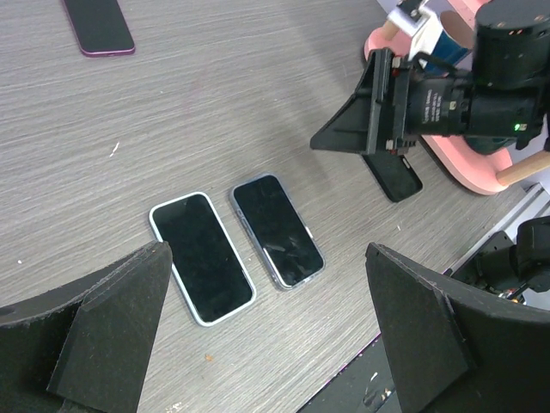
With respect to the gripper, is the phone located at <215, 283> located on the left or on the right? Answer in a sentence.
For alignment with the phone located at <215, 283>, the direction of travel is left.
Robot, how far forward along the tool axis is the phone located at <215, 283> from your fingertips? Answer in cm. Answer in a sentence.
Along the tool axis, the phone located at <215, 283> sits beyond the tool tip by 9.8 cm.
